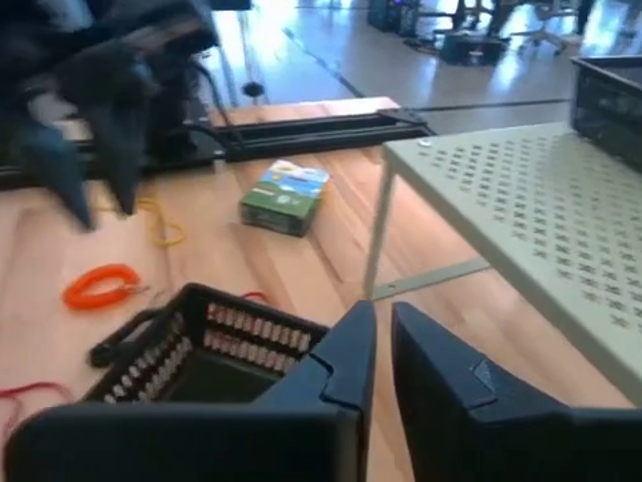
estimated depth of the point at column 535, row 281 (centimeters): 19.8
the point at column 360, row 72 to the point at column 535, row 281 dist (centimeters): 363.5
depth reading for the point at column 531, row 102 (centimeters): 335.5
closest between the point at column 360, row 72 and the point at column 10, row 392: point at column 10, row 392
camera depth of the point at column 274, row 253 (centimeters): 44.0
